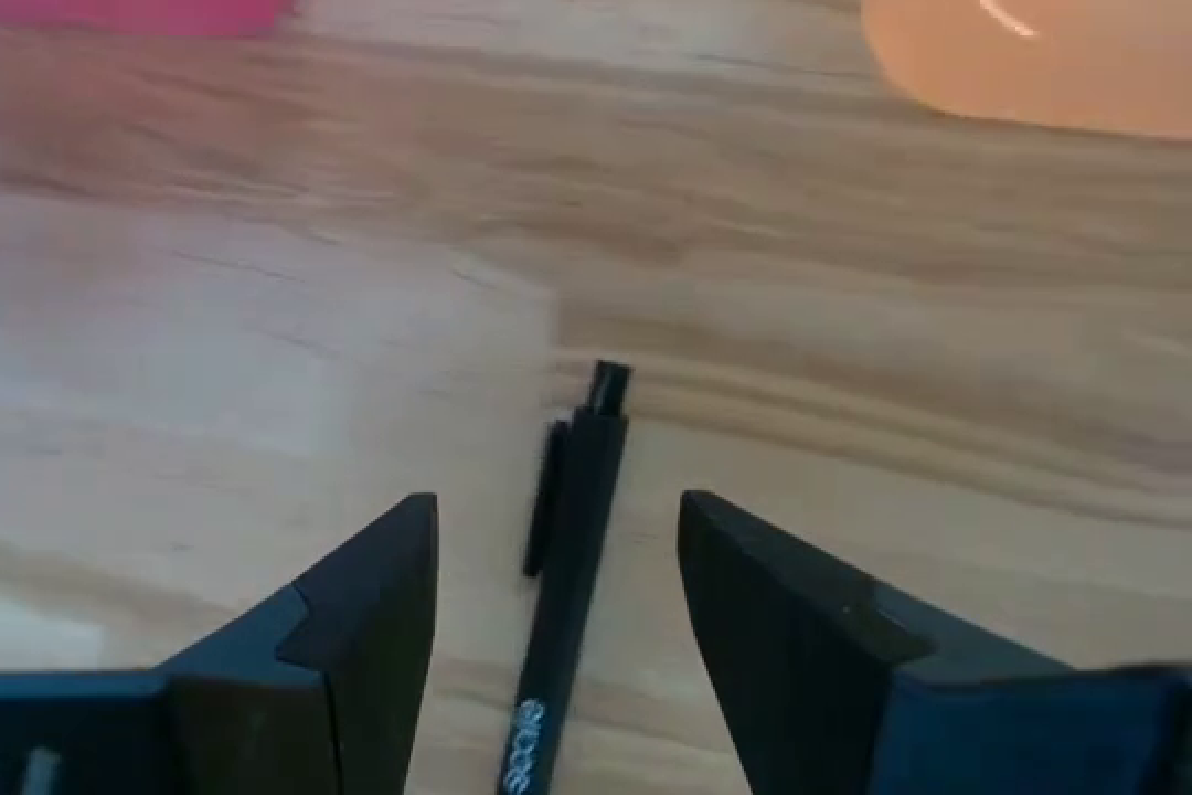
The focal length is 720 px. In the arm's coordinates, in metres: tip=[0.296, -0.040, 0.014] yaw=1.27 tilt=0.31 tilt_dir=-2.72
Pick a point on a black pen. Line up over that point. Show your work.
Black pen: pixel (570, 500)
Where the gripper would land: (582, 485)
Gap right in the image ≈ -0.002 m
Gap up in the image ≈ -0.003 m
Image right, in the arm's axes = (cos(yaw), sin(yaw)) = (cos(1.27), sin(1.27)) = (0.296, 0.955)
Image up, in the arm's axes = (-sin(yaw), cos(yaw)) = (-0.955, 0.296)
Move = gap right × image right + gap up × image up = -0.002 × (0.296, 0.955) + (-0.003) × (-0.955, 0.296) = (0.002, -0.003) m
New position = tip + move = (0.296, -0.040) + (0.002, -0.003) = (0.298, -0.043) m
Distance to move = √(0.002² + (-0.003)²) = 0.004 m
Lined up already (within 0.02 m)? 0.004 < 0.02, so yes
